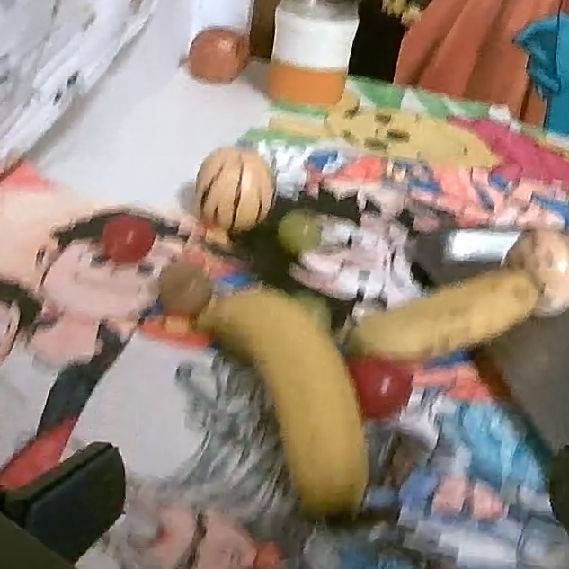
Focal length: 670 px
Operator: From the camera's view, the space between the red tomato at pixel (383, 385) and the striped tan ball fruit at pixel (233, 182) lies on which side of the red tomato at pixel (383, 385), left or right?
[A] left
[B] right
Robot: A
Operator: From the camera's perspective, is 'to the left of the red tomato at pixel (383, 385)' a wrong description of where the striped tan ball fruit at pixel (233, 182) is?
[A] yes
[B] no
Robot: B
